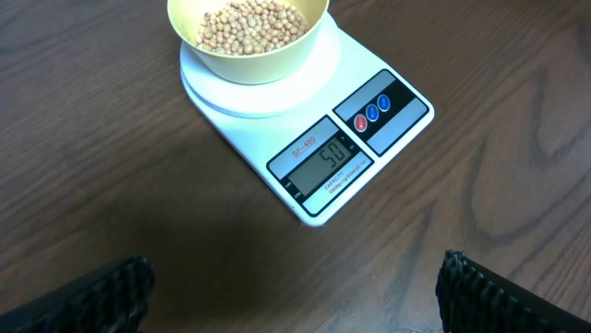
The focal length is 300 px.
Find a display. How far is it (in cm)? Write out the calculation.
Pixel: (331, 156)
Edge pixels: (296, 186), (343, 146)
Size in pixels = √((343 - 296)² + (186 - 146)²) = 62 px
Physical size ≈ 5.0 cm
Distance from the camera = focal length · physical size / size in pixels = 300 · 5.0 / 62 = 24.2 cm
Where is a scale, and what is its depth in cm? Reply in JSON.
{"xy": [319, 126], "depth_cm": 24.3}
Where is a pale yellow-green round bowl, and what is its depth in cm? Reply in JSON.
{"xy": [255, 68], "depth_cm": 21.2}
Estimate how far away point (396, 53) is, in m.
0.302
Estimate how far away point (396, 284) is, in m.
0.213
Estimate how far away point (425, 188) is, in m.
0.242
